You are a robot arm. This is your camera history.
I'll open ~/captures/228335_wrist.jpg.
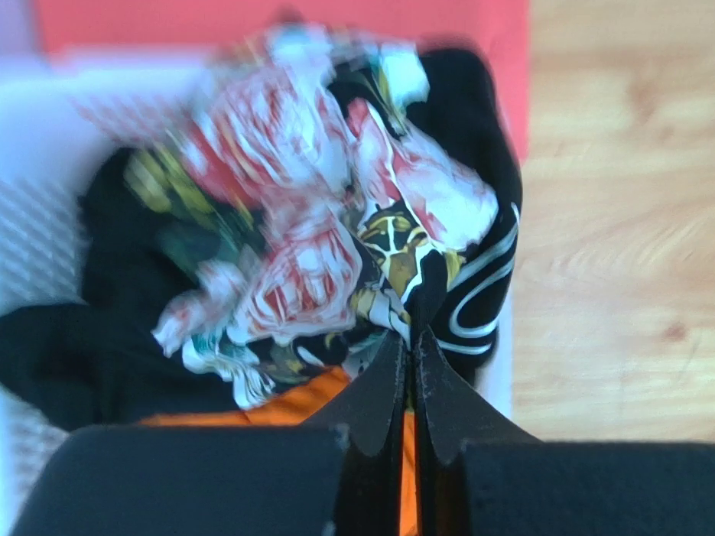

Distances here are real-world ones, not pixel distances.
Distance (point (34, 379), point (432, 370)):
0.225 metres.
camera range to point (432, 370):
0.106 metres.
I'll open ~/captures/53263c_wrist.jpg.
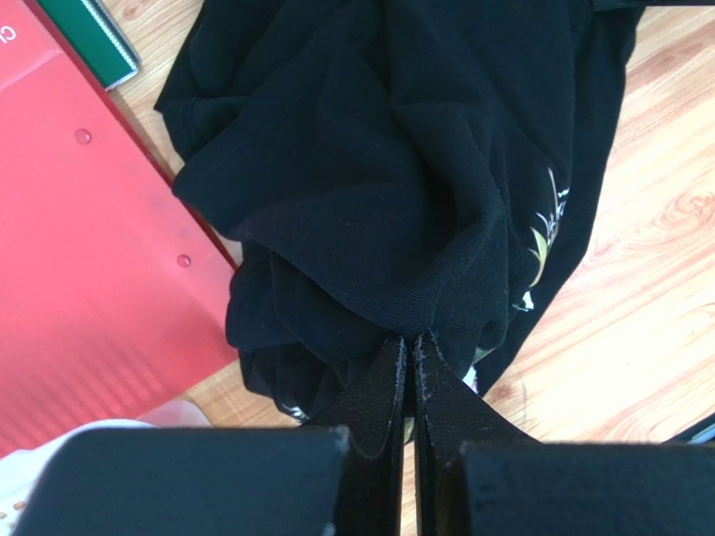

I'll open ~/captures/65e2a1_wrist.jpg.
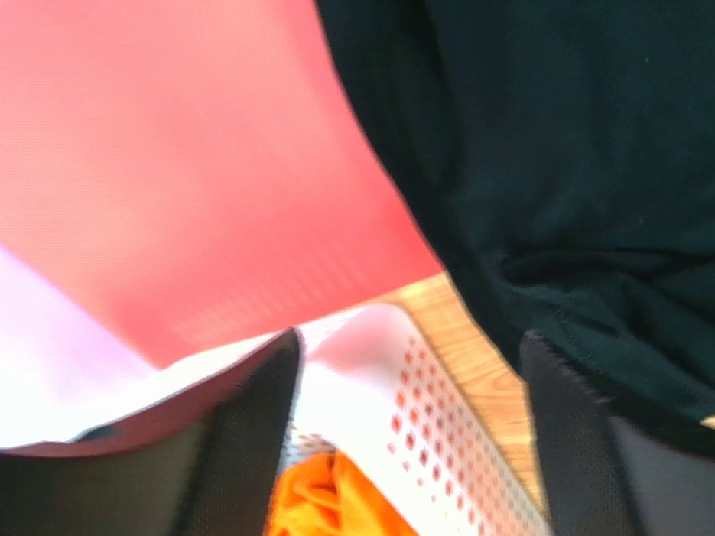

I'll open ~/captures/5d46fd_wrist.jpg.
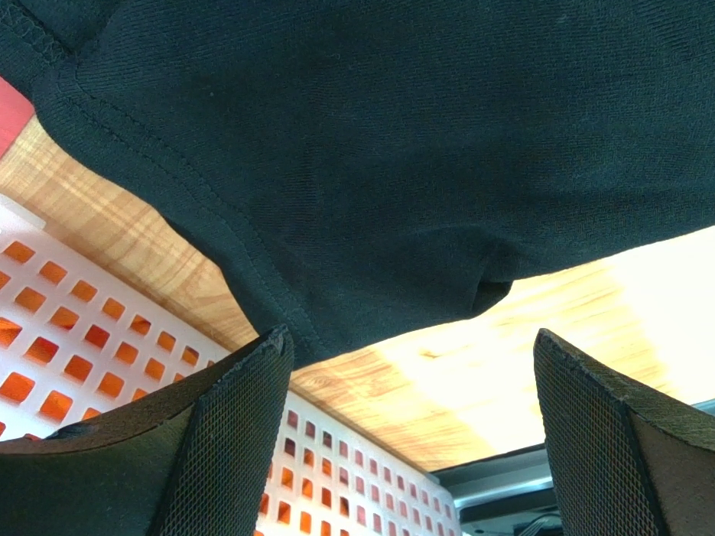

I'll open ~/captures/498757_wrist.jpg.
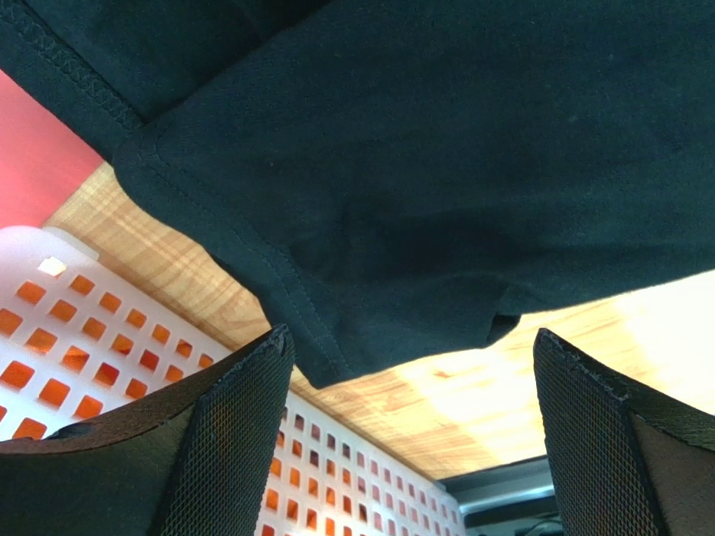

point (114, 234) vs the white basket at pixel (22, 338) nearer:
The white basket at pixel (22, 338).
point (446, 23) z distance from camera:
0.102 metres.
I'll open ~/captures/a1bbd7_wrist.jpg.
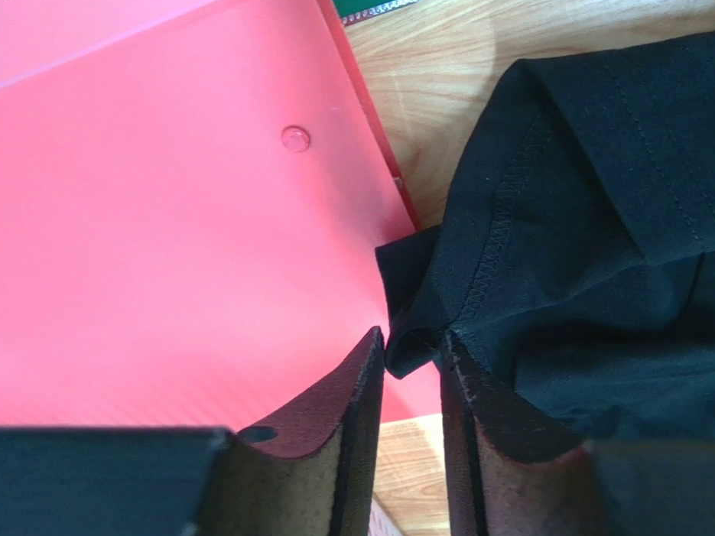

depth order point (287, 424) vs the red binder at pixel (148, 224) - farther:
The red binder at pixel (148, 224).
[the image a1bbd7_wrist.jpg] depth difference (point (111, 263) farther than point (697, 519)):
0.158 metres.
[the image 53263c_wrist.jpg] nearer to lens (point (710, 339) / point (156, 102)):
Point (156, 102).
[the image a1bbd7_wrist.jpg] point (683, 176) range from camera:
0.124 metres.
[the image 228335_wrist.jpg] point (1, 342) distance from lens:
0.254 metres.
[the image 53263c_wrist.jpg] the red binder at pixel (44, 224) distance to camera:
0.312 metres.
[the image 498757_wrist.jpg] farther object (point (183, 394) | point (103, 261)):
Point (103, 261).
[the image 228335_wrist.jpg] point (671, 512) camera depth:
0.028 metres.
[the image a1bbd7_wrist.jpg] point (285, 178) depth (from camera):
0.151 metres.
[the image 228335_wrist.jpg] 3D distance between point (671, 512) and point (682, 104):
0.388 metres.
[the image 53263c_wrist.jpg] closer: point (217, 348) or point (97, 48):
Point (97, 48).
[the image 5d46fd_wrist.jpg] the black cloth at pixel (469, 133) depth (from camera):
0.112 metres.
